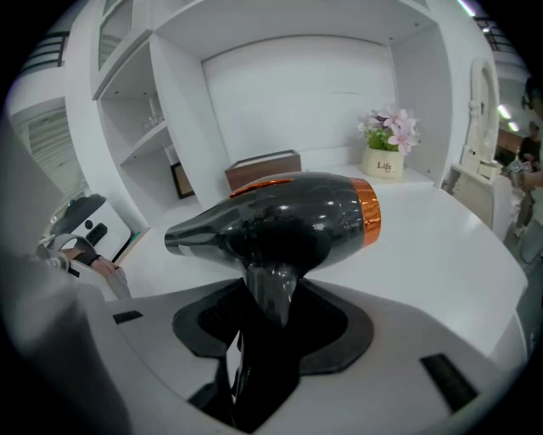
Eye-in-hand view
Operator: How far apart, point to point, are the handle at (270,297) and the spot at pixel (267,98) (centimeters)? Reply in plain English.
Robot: A straight line from the handle at (270,297) to the spot at pixel (267,98) would be 52.0cm long.
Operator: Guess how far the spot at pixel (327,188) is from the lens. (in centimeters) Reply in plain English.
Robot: Relative to the camera, the spot at pixel (327,188) sits at a depth of 8.1cm.
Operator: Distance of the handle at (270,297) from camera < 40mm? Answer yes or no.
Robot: No.
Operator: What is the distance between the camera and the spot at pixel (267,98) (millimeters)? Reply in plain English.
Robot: Looking through the camera, the spot at pixel (267,98) is about 336mm away.
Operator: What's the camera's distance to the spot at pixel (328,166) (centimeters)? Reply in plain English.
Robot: Along the camera's viewing axis, the spot at pixel (328,166) is 42.6cm out.
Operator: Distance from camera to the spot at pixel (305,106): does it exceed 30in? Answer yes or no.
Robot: No.
